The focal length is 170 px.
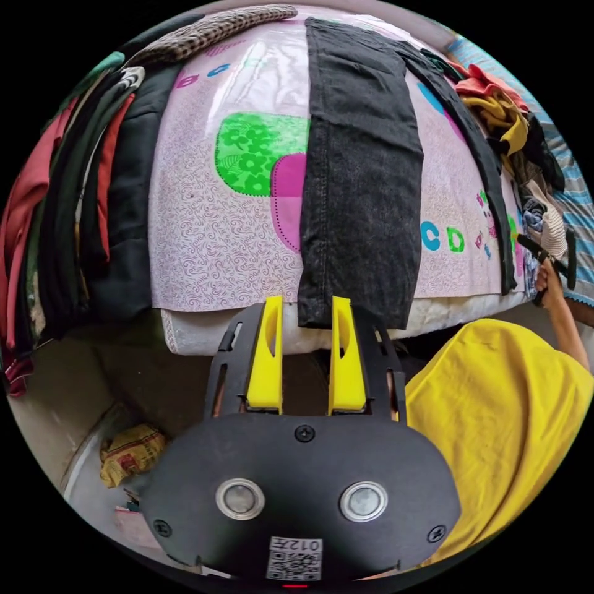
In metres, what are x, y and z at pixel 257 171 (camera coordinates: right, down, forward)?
(-0.042, -0.130, 0.140)

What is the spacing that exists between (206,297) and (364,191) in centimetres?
19.4

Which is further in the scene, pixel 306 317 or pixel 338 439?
pixel 306 317

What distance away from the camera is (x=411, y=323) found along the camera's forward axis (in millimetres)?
199

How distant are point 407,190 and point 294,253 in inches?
6.59

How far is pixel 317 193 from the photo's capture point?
0.497 feet

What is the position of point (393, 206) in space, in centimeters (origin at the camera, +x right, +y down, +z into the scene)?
(10.7, -11.1, 16.6)

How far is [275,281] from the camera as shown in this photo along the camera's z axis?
16.0 centimetres

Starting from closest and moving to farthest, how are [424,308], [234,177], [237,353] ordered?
[237,353] < [234,177] < [424,308]

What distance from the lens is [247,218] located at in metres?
0.146

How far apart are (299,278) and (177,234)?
0.129 m

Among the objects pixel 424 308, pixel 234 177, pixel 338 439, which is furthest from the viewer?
pixel 424 308

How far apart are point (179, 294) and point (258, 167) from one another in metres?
0.147

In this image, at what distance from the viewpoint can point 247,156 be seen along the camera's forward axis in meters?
0.135

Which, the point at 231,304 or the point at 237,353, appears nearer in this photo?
the point at 237,353

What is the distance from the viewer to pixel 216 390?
6.5cm

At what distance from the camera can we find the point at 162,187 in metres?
0.127

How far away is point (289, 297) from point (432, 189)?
25.1 cm

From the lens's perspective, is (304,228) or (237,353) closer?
(237,353)

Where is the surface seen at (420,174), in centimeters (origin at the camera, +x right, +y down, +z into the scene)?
(16.5, -17.6, 16.5)

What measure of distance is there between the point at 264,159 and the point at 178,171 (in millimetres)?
93

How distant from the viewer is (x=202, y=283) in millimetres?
144

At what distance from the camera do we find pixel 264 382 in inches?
2.75
